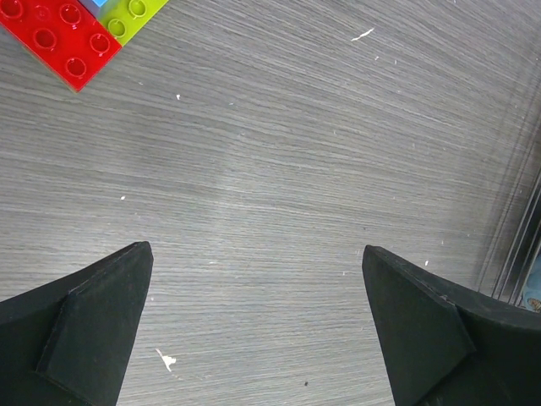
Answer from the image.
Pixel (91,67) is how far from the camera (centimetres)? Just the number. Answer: 17.3
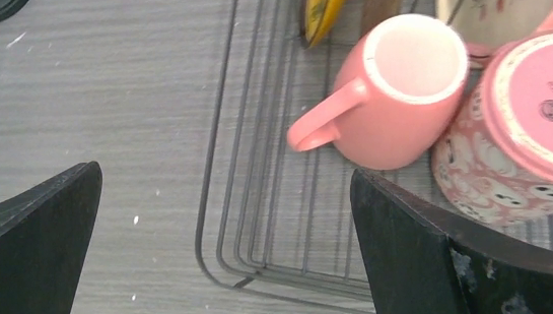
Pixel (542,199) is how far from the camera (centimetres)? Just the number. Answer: 25.1
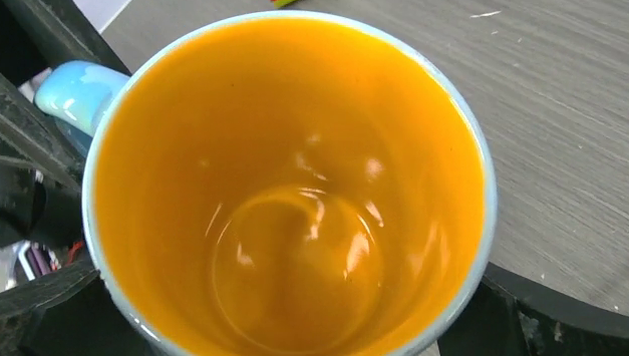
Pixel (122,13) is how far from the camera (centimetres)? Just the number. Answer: 59.4
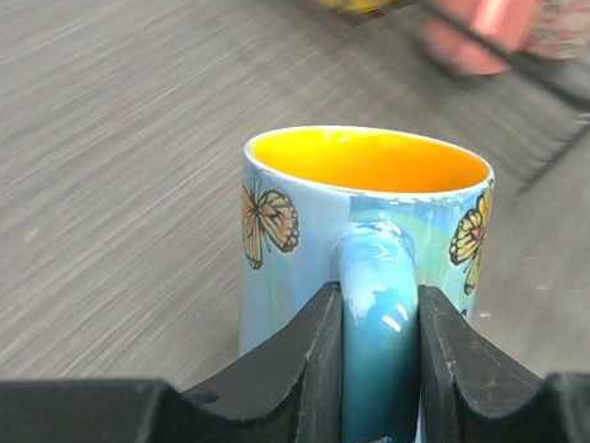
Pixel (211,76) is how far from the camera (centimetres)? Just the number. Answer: 42.9
